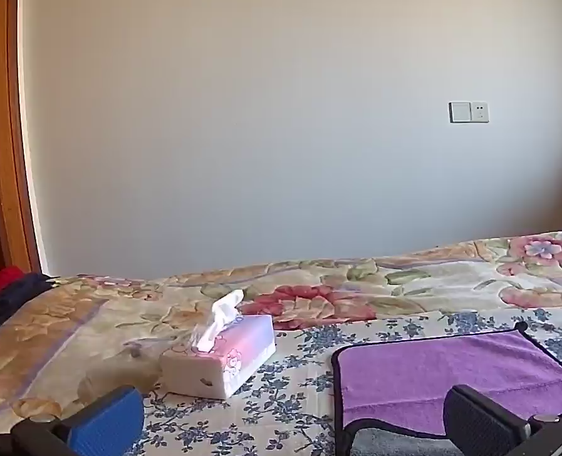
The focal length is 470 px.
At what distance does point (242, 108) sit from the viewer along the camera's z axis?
5.720 ft

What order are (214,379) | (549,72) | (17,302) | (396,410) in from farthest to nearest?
(549,72)
(17,302)
(214,379)
(396,410)

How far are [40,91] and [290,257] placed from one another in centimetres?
129.8

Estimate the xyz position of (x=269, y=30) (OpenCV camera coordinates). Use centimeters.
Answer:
(-4.7, -76.6, 169.0)

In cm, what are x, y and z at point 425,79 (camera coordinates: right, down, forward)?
(55.0, -58.6, 168.4)

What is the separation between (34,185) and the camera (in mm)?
1835

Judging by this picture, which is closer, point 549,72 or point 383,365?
point 383,365

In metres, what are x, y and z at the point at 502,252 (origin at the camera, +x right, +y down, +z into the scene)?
(0.519, 0.049, 1.011)

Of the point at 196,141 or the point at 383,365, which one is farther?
the point at 196,141

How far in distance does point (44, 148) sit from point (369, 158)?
1.35 m

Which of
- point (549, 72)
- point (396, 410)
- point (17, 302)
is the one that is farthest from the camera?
point (549, 72)

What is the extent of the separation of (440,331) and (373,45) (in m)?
1.36

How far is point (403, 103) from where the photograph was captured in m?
1.71

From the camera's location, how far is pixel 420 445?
0.33 m

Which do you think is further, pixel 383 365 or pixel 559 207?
pixel 559 207

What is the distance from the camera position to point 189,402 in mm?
493

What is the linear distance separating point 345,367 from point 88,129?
5.342 ft

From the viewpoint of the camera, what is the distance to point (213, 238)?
6.011 feet

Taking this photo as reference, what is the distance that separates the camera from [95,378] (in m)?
0.61

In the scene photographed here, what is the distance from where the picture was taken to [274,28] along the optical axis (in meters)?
1.69

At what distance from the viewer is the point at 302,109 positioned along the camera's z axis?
1734mm

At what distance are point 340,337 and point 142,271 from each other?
4.551ft

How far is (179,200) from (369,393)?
4.800ft
